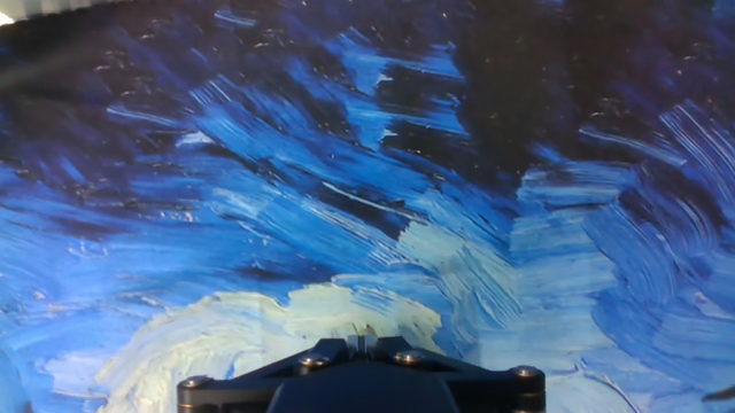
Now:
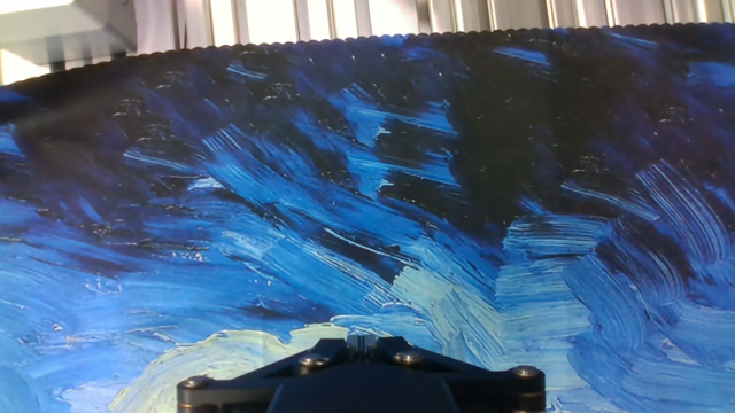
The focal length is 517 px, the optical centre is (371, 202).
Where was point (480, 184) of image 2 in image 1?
[490, 131]
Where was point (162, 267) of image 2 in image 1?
[150, 229]
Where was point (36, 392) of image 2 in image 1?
[17, 365]
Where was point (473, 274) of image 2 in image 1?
[485, 228]
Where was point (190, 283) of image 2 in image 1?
[180, 245]
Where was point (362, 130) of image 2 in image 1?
[361, 77]
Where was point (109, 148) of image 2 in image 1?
[92, 104]
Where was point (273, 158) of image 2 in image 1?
[267, 110]
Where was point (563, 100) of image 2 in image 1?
[578, 38]
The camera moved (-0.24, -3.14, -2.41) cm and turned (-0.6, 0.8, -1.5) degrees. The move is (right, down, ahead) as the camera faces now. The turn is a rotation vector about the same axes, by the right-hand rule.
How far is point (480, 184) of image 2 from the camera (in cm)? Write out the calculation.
Match in image 1: (490, 131)
Lens distortion: small
With the camera's turn undone = (490, 131) rotated by (0.6, -0.8, 1.5) degrees = (484, 129)
Parallax in y = 129 − 184 = -55 px
Pixels from centre = 129 − 202 = -73 px
Depth = (focal length × move down − pixels from centre × move ahead) ÷ parallax = (517 × (-3.14) − (-73) × (-2.41)) ÷ (-55) = (-1623.38 − 175.93) ÷ (-55) = -1799.31 ÷ (-55) = 32.7 cm
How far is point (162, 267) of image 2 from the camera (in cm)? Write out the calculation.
Match in image 1: (150, 229)
Lens distortion: small
With the camera's turn undone = (150, 229) rotated by (0.6, -0.8, 1.5) degrees = (141, 218)
Parallax in y = 218 − 267 = -49 px
Pixels from centre = 218 − 202 = 16 px
Depth = (focal length × move down − pixels from centre × move ahead) ÷ parallax = (517 × (-3.14) − 16 × (-2.41)) ÷ (-49) = (-1623.38 − (-38.56)) ÷ (-49) = -1584.82 ÷ (-49) = 32.3 cm
